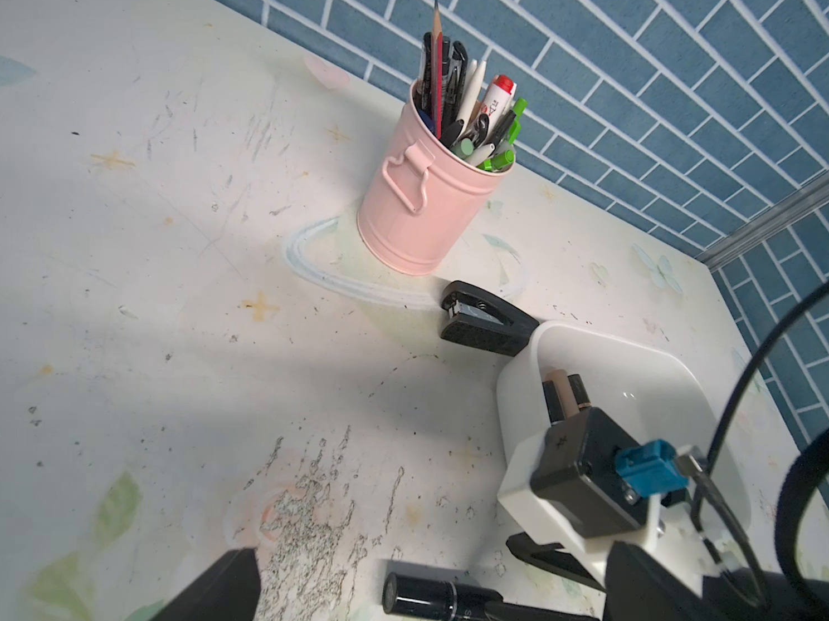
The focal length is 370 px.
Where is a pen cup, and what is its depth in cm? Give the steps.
Location: (426, 195)
Edge pixels: (382, 161), (467, 224)
Apparent span = √((467 - 382)² + (224 - 161)²) = 106 px
True span ≈ 8.0 cm
Depth = focal length × true span / apparent span = 370 × 8.0 / 106 = 27.9 cm
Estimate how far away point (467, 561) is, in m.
0.257
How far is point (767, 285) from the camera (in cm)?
71.5
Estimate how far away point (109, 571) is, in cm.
17.2
